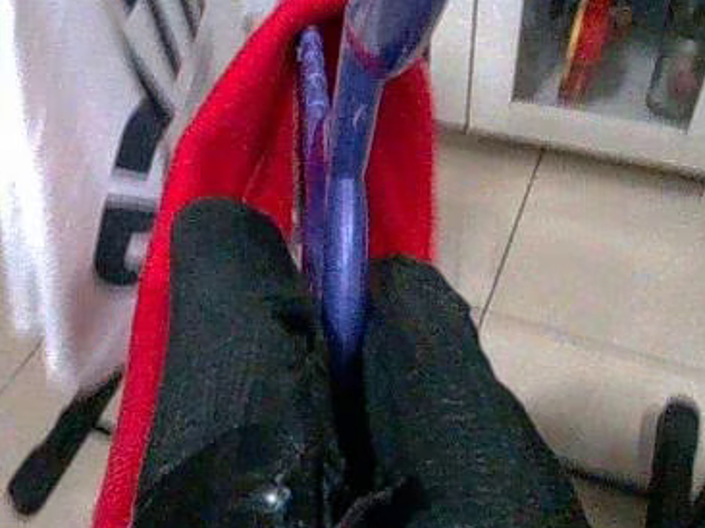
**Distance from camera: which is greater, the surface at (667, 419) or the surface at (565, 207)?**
The surface at (565, 207).

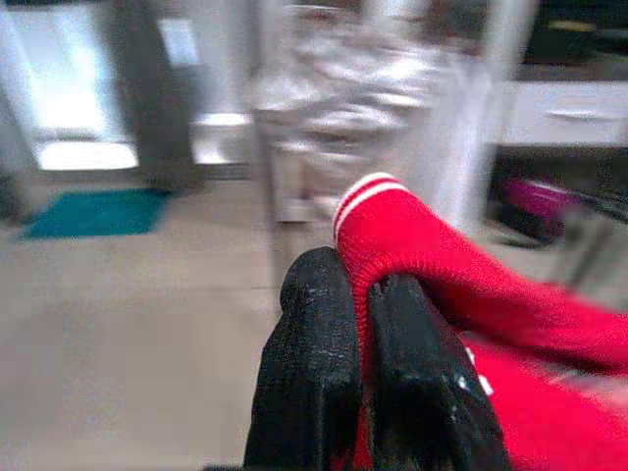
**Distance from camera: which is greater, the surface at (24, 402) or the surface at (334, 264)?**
The surface at (24, 402).

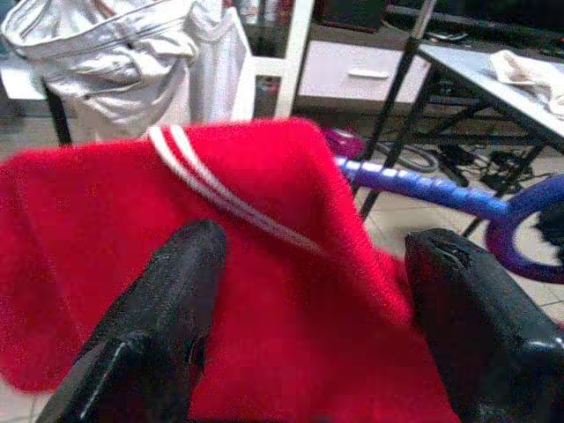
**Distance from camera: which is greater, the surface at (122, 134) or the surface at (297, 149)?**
The surface at (122, 134).

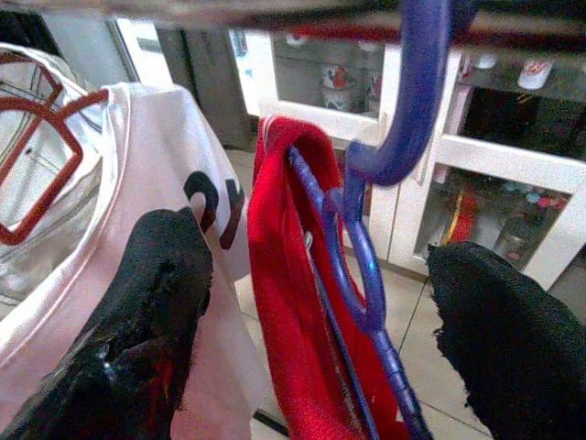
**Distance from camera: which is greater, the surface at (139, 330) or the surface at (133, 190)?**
The surface at (133, 190).

